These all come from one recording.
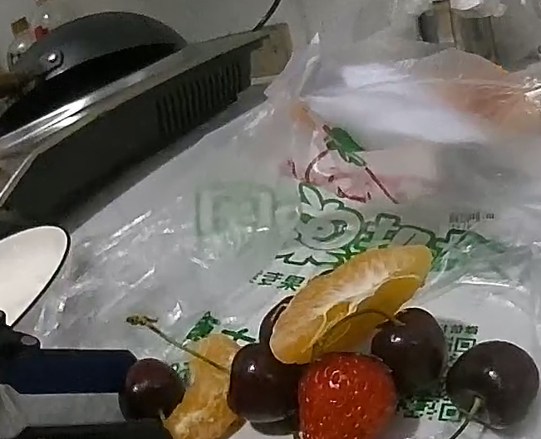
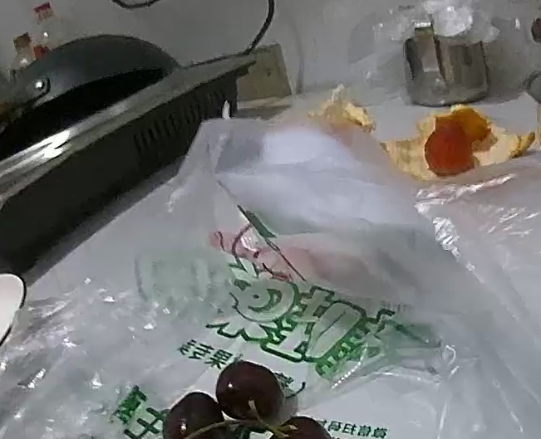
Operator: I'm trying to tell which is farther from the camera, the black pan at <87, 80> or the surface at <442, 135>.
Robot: the black pan at <87, 80>
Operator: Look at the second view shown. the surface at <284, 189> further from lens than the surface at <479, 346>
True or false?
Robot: true
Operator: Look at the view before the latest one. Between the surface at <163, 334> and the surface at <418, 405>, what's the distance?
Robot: 132 mm
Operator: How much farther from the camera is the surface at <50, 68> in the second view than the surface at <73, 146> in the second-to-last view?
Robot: 164 mm
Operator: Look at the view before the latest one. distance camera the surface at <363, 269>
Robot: 170 mm
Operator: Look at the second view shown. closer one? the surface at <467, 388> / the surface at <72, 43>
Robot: the surface at <467, 388>
